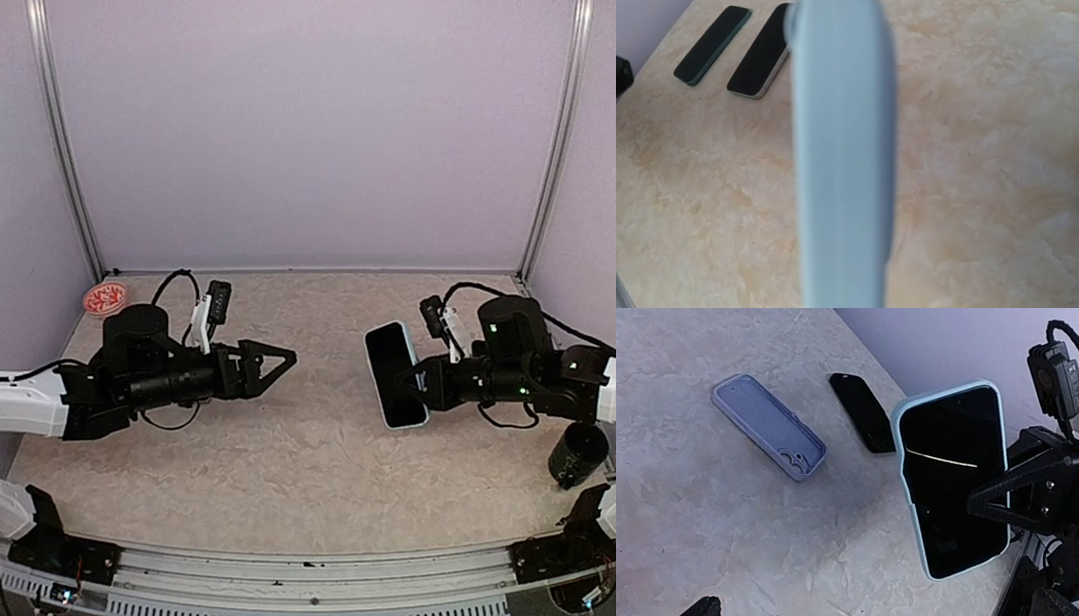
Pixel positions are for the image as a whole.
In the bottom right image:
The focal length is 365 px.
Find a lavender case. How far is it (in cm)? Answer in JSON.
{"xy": [768, 425], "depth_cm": 42.4}
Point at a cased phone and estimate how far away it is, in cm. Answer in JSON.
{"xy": [954, 479], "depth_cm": 24.0}
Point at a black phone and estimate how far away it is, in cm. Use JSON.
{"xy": [862, 412], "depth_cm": 55.9}
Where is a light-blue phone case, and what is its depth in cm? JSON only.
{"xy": [902, 460], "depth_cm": 22.7}
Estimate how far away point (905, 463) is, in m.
0.23
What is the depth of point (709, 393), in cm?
39.7
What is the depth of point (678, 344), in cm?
40.6
